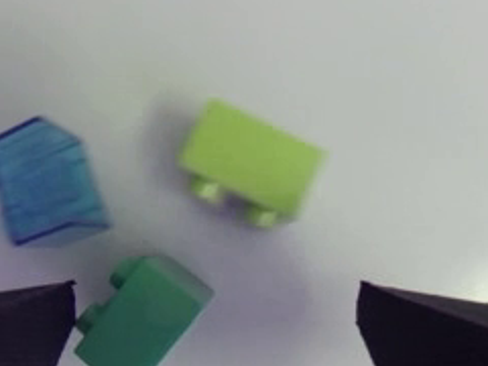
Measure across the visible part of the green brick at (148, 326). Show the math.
Real span ~ 1.8 cm
Edges: (113, 298), (171, 345)
Span in pixels = sqrt((171 - 113)**2 + (345 - 298)**2) = 75 px
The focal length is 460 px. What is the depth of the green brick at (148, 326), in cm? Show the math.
Distance from the camera = focal length * real span / span in pixels = 460 * 1.8 / 75 = 11.0 cm
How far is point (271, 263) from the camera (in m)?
0.137
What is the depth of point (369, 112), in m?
0.142
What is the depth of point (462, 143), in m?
0.138
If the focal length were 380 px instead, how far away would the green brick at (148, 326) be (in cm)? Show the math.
Distance from the camera = focal length * real span / span in pixels = 380 * 1.8 / 75 = 9.1 cm
